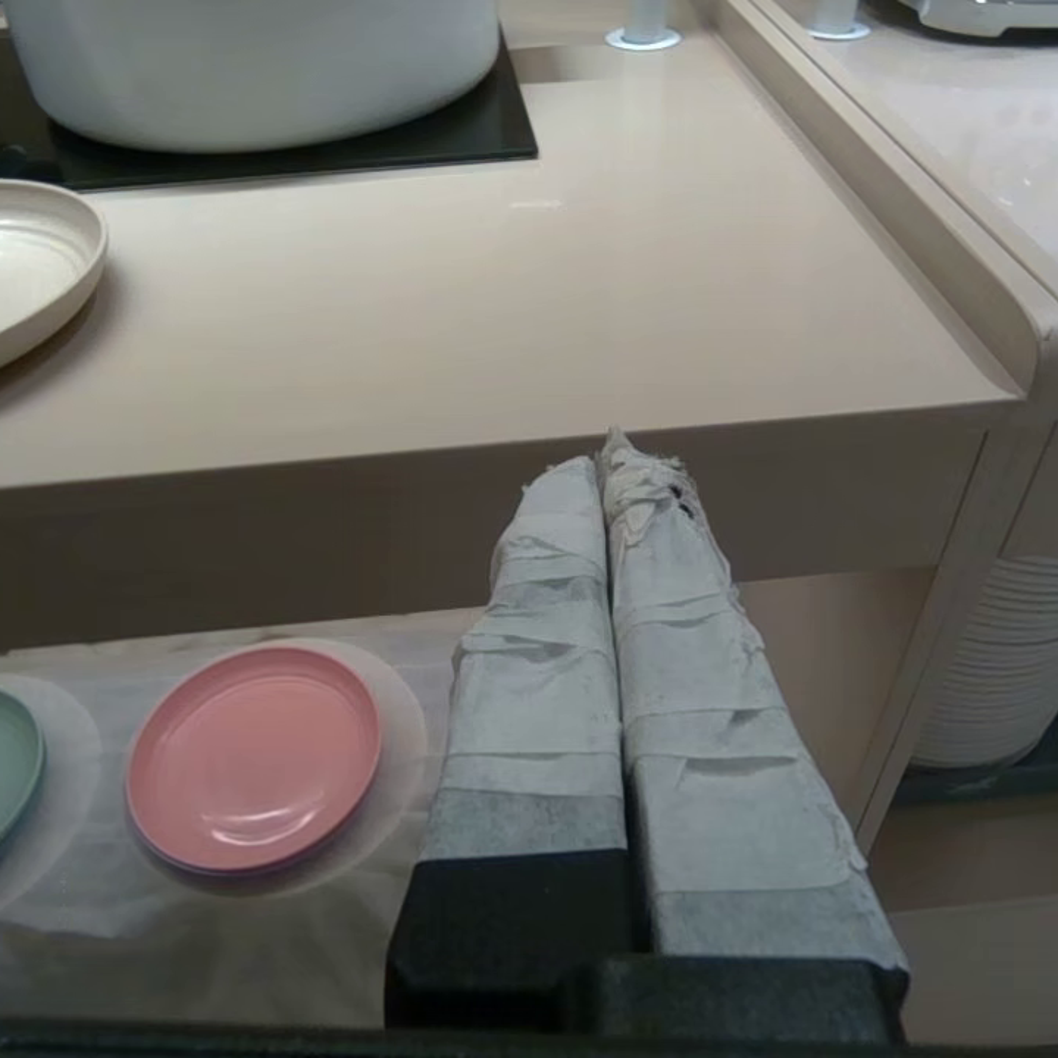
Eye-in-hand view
The pink plate at (252, 757) measures 7.5 in across.
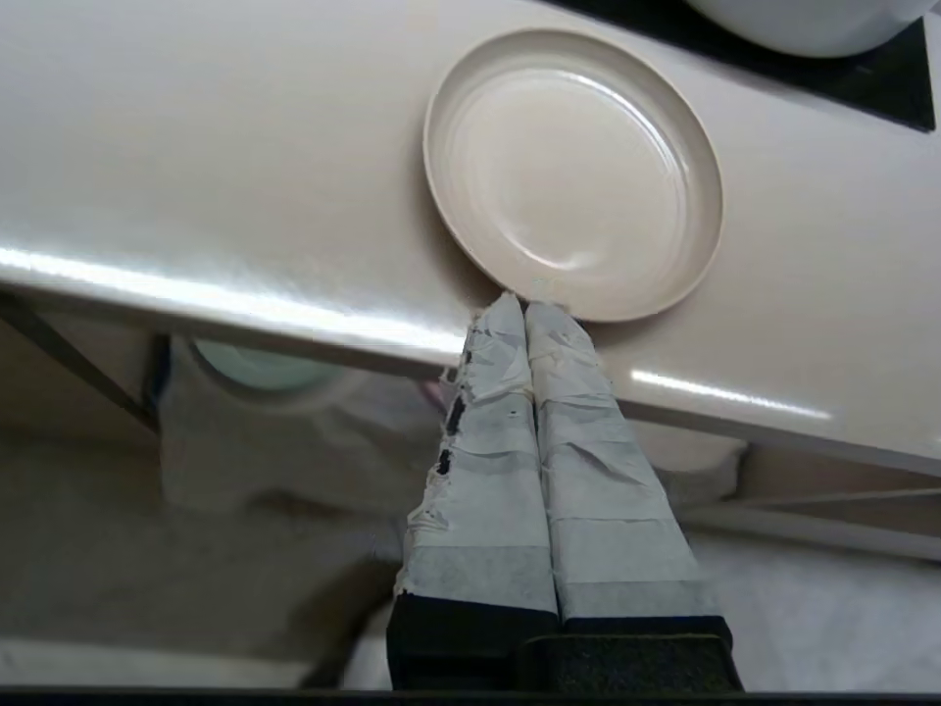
The plate at (572, 172) measures 7.7 in across.
